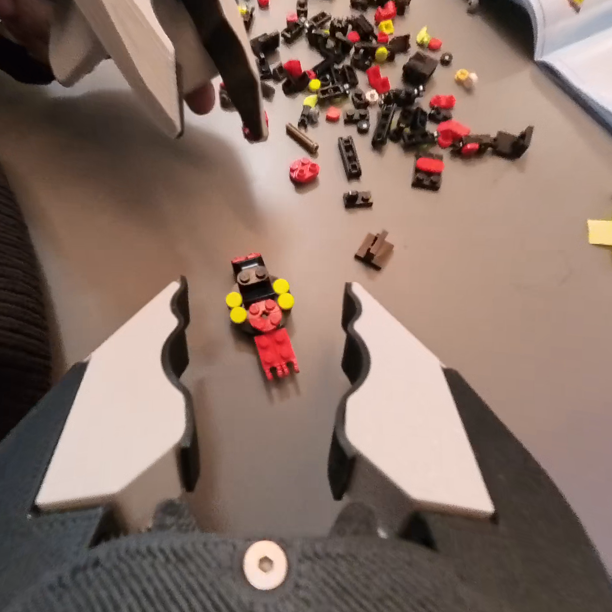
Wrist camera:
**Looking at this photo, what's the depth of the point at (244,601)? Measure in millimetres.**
45 millimetres.

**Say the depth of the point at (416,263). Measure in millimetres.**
206 millimetres.

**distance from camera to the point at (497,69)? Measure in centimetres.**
26.6 centimetres.

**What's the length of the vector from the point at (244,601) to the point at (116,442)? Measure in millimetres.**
38 millimetres.

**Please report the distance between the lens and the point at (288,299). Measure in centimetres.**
17.7 centimetres.

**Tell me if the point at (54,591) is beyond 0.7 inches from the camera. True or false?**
True.

